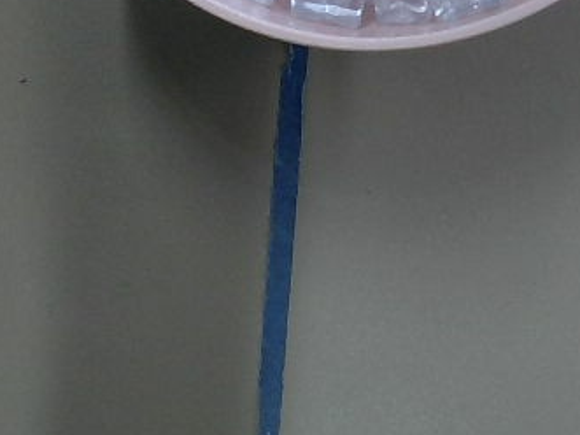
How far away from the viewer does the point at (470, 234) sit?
326 millimetres
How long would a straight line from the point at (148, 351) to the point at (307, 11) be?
163 millimetres
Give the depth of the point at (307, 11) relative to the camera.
267 millimetres
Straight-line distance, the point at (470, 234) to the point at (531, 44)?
79 millimetres
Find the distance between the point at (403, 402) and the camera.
336 millimetres
